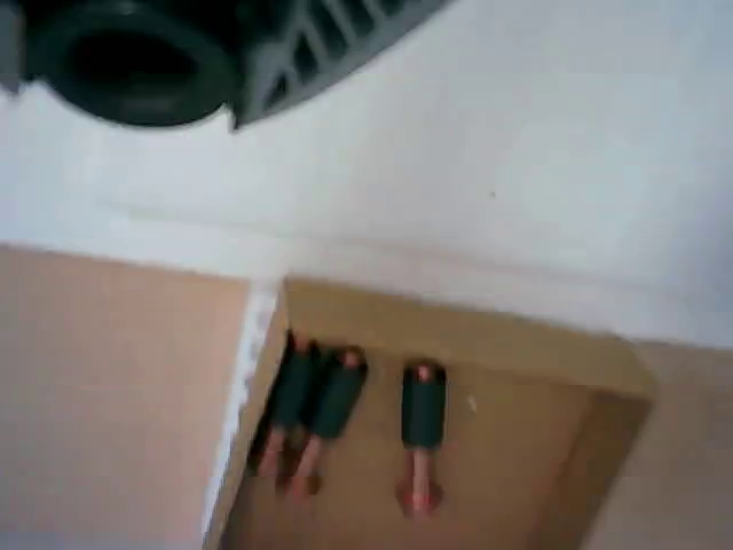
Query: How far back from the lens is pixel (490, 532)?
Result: It's roughly 32.9 cm from the lens.
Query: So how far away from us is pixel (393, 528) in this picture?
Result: Depth: 32.6 cm.
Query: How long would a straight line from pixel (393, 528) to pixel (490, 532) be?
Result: Close to 6.2 cm.
